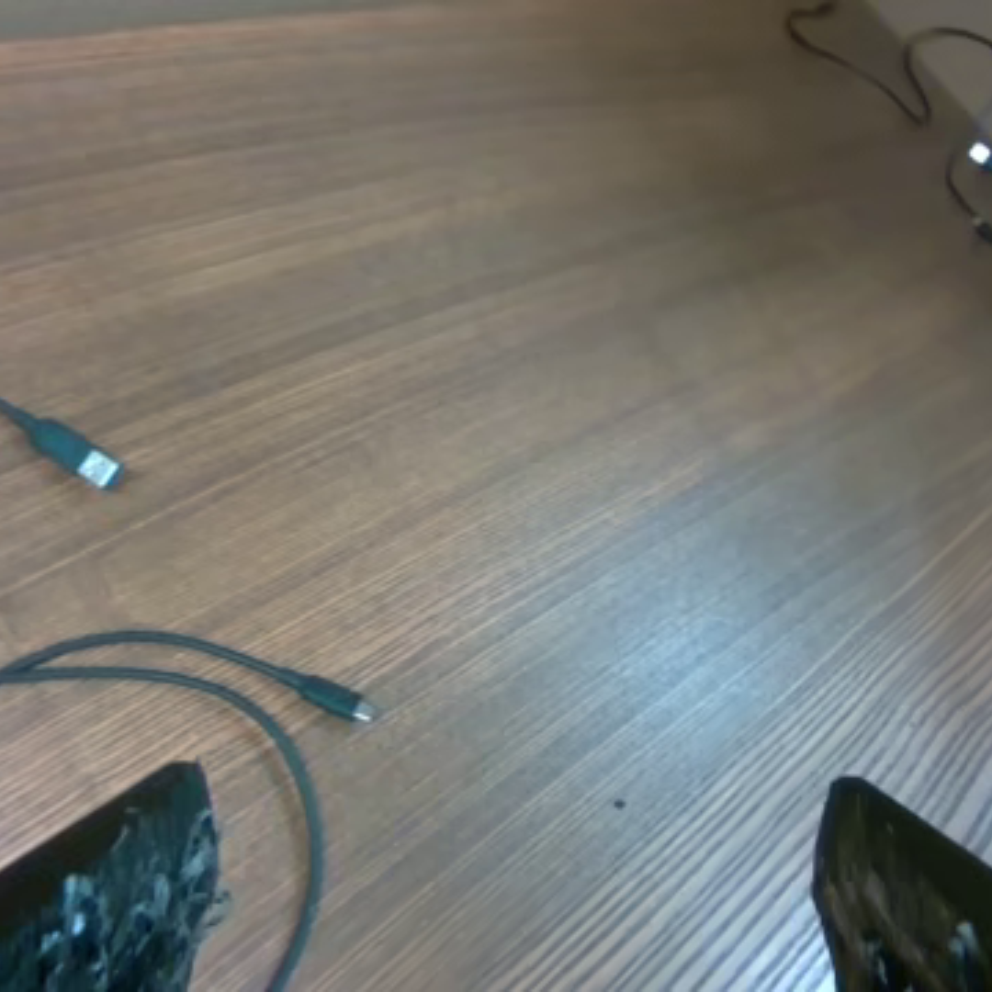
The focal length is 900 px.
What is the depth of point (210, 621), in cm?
36.5
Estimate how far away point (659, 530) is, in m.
0.483
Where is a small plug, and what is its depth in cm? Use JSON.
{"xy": [59, 442], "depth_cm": 36.5}
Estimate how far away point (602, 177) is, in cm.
60.6
